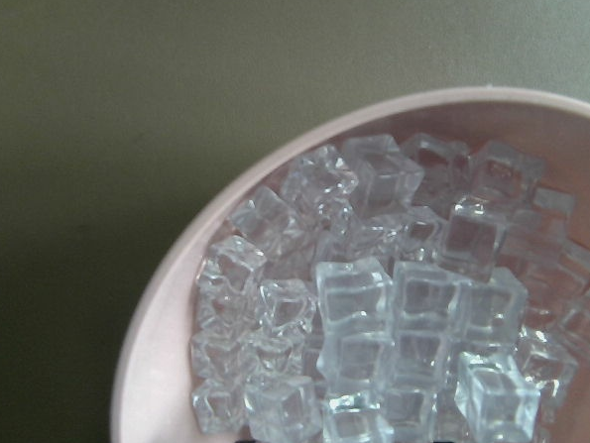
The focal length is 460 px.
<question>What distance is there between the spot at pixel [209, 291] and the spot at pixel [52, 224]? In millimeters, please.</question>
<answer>Close to 90 millimeters.</answer>
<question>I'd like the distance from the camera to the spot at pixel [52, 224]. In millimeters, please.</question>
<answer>Estimated at 211 millimeters.</answer>
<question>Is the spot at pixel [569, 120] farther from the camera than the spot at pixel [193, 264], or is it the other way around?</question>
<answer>I'd go with the spot at pixel [193, 264].</answer>
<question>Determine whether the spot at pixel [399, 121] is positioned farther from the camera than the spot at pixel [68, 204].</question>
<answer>nope</answer>
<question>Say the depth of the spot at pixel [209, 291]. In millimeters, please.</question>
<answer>It's about 176 millimeters away.</answer>
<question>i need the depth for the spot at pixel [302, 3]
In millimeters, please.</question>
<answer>About 196 millimeters from the camera.</answer>
